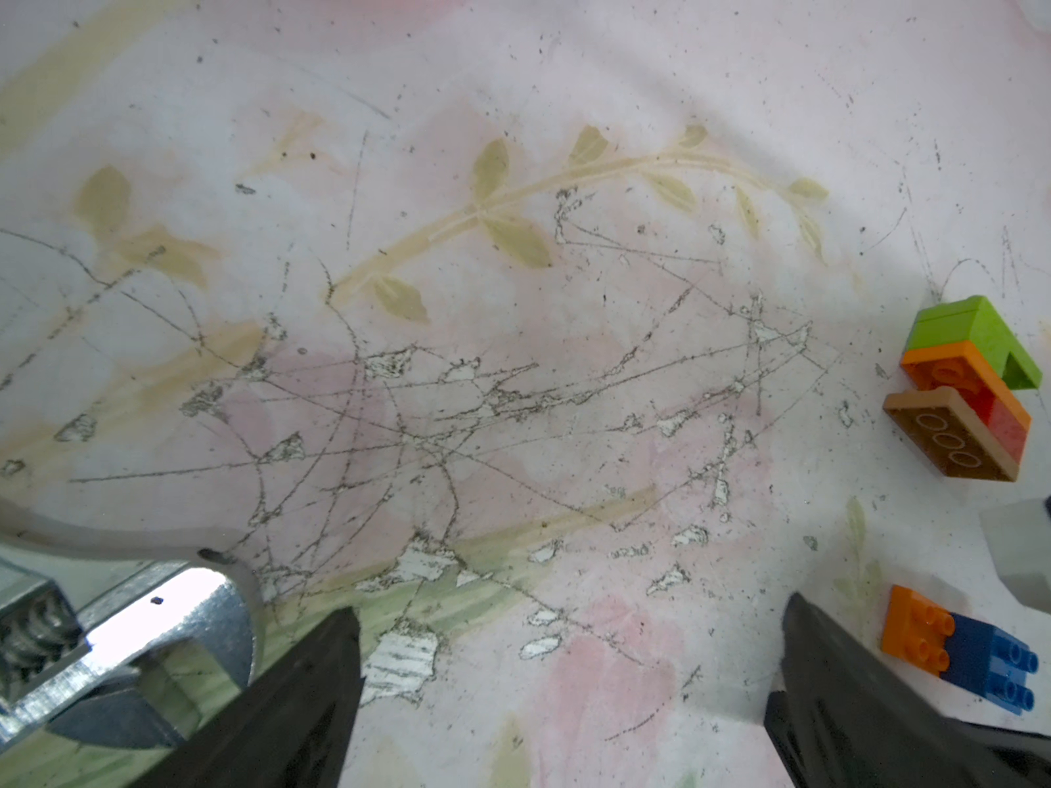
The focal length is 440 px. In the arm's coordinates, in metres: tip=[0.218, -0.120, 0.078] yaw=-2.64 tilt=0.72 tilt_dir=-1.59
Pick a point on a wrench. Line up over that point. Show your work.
Wrench: at (109, 634)
Spot straight below the gripper: (499, 563)
Offset right in the picture: about -0.099 m
Offset up in the picture: about -0.004 m
Picture right, in the arm's axes = (cos(yaw), sin(yaw)) = (cos(-2.64), sin(-2.64)) = (-0.877, -0.481)
Picture up, in the arm's axes = (-sin(yaw), cos(yaw)) = (0.481, -0.877)
Move = offset right * picture right + offset up * picture up = -0.099 * (-0.877, -0.481) + (-0.004) * (0.481, -0.877) = (0.085, 0.051) m
Goal = tip + move = (0.218, -0.120) + (0.085, 0.051) = (0.303, -0.069) m
Distance to move = sqrt(0.085^2 + 0.051^2) = 0.099 m
Already lined up (within 0.02 m)? 0.099 >= 0.02, so no
